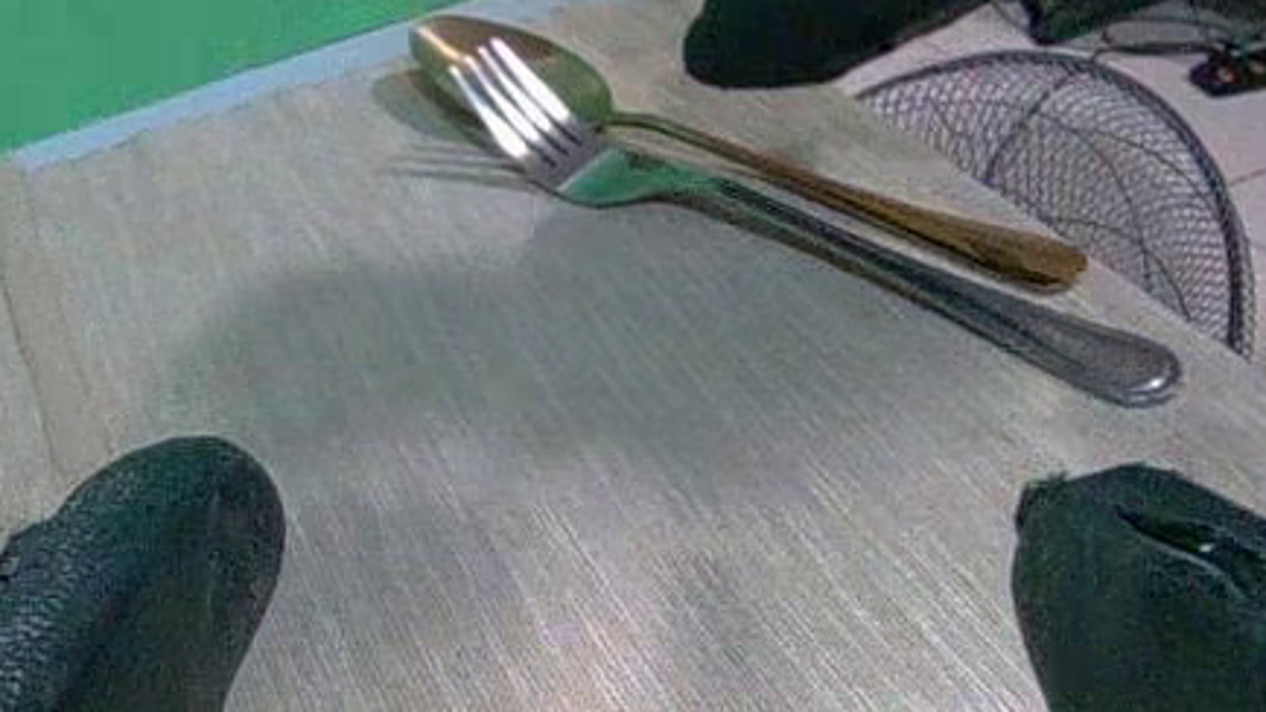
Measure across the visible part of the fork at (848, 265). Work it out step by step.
True span ~ 18.4 cm
Edges: (455, 83), (1148, 404)
Span in the image = sqrt((1148 - 455)**2 + (404 - 83)**2) = 764 px
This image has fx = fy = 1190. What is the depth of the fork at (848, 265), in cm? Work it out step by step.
Depth = focal length * true span / span in the image = 1190 * 18.4 / 764 = 28.7 cm
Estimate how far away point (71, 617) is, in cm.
7.0
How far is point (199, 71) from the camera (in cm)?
34.7
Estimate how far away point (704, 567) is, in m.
0.22
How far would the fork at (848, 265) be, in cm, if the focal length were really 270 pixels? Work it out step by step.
Depth = focal length * true span / span in the image = 270 * 18.4 / 764 = 6.5 cm
